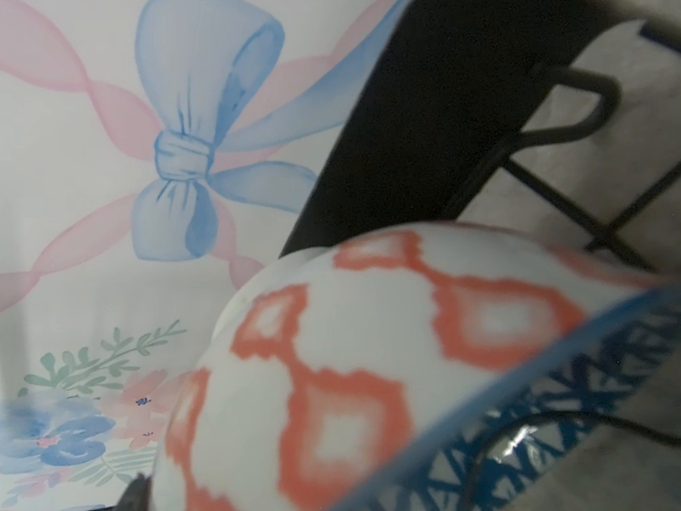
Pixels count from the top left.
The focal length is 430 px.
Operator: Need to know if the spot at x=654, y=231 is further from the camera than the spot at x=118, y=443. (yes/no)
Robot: no
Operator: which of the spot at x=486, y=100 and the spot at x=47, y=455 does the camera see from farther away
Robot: the spot at x=47, y=455
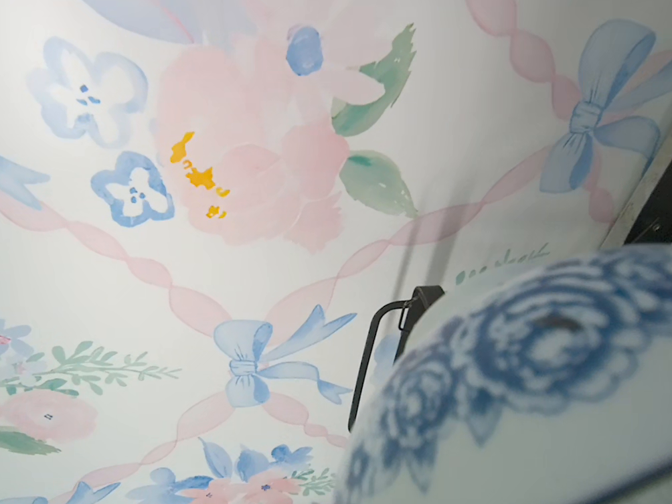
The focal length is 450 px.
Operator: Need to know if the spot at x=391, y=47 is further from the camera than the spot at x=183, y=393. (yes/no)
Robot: no
